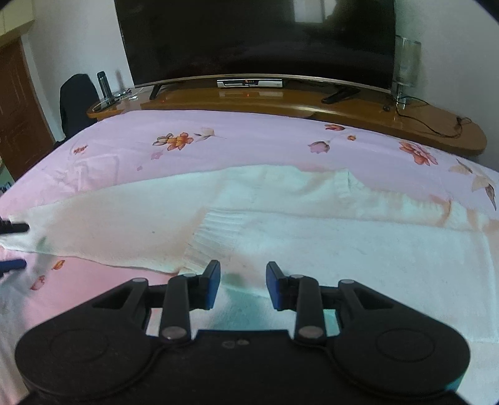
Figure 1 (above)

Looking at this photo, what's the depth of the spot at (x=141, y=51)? It's 84.7 centimeters away.
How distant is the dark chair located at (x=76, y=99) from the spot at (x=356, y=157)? Close to 223.6 centimeters.
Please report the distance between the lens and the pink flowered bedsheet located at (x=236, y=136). I'd say 34.4 centimeters.
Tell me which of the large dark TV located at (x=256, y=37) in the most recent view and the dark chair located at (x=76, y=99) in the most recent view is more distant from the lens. the dark chair
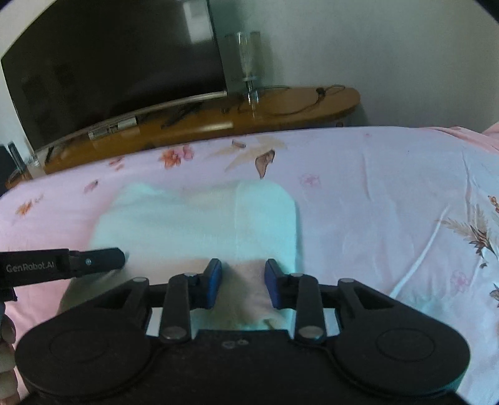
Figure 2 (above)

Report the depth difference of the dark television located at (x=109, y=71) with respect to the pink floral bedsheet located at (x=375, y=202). Just about 44.0 centimeters.
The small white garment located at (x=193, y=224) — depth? The small white garment located at (x=193, y=224) sits about 18.2 centimeters away.
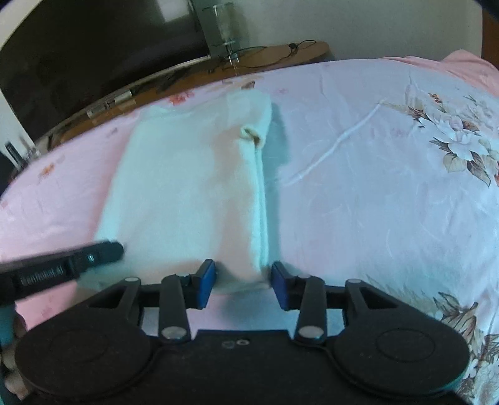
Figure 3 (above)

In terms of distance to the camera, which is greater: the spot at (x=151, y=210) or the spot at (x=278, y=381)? It would be the spot at (x=151, y=210).
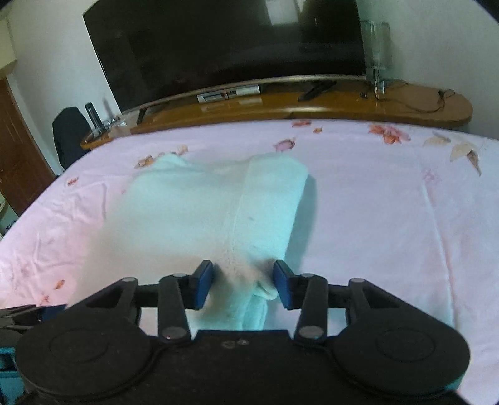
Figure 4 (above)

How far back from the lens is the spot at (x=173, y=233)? The spot at (x=173, y=233) sits about 17.9 centimeters away.
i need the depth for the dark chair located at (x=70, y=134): Roughly 159.9 centimeters.
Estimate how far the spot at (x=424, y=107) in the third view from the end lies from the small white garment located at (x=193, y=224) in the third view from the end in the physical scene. Straight line: 128.1 centimeters.
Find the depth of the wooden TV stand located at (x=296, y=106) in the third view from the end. About 70.3 centimeters from the camera.
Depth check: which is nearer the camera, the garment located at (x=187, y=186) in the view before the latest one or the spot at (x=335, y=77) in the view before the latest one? The garment located at (x=187, y=186) in the view before the latest one is closest.
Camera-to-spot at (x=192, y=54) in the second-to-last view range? Looks like 74.4 centimeters.
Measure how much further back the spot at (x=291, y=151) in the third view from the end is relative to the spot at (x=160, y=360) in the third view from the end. by 27.5 centimeters
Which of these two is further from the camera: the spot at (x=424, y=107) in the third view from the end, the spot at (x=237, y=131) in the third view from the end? The farther one is the spot at (x=424, y=107) in the third view from the end.
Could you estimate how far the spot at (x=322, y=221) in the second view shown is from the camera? Estimated at 21.6 centimeters.
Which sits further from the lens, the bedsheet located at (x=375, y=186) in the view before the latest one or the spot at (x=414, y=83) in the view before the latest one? The spot at (x=414, y=83) in the view before the latest one lies farther out.
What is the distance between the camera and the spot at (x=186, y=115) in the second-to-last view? 28.7 centimeters.
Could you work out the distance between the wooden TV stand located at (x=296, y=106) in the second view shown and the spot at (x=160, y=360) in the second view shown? Around 78.8 centimeters.
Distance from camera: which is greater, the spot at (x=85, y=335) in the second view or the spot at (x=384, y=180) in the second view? The spot at (x=384, y=180) in the second view is farther.
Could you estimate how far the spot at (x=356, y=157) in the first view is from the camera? About 28.4 centimeters from the camera.
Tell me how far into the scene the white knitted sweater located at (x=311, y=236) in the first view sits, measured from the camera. The camera is 19.5 centimeters from the white knitted sweater located at (x=311, y=236) in the first view.
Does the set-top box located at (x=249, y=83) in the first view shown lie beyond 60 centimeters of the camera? Yes
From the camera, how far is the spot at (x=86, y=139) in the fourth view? About 122.0 centimeters.
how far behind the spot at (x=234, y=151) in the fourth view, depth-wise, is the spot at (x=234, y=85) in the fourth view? by 46.4 centimeters
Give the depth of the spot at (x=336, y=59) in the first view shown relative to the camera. Approximately 60.3 centimeters.
